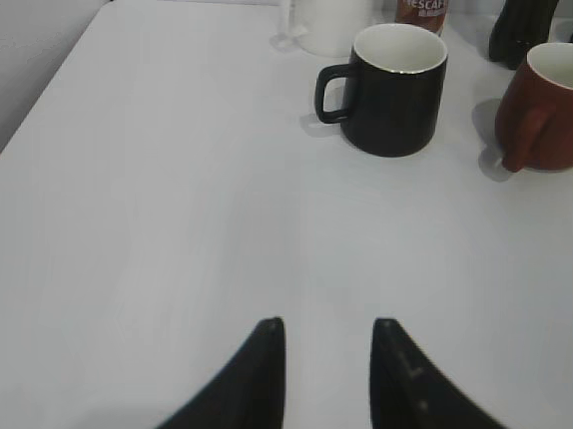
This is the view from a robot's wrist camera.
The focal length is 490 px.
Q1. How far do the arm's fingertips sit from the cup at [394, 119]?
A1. About 12.6 inches.

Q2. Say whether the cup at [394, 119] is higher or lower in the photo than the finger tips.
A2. Higher.

